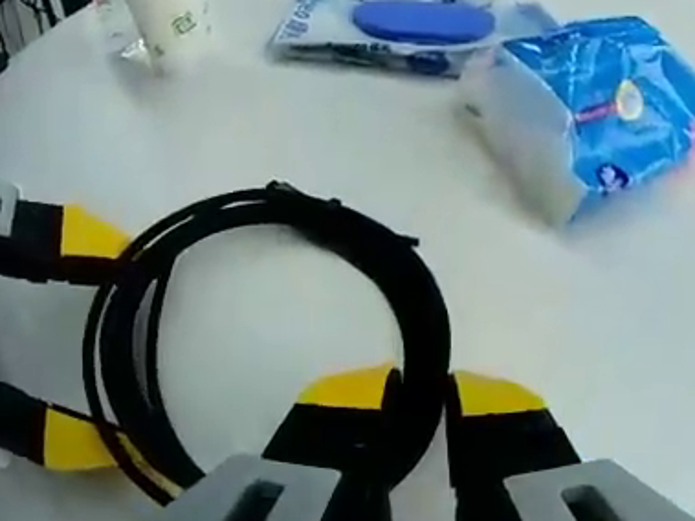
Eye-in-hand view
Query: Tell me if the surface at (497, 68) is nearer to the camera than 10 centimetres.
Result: no
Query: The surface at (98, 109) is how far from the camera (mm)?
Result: 247 millimetres
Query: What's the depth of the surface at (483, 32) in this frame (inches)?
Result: 9.3 inches
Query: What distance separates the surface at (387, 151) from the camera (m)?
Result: 0.196 metres
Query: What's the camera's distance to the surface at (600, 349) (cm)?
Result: 13.1 centimetres
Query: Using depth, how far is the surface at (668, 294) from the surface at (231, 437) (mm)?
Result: 196 millimetres
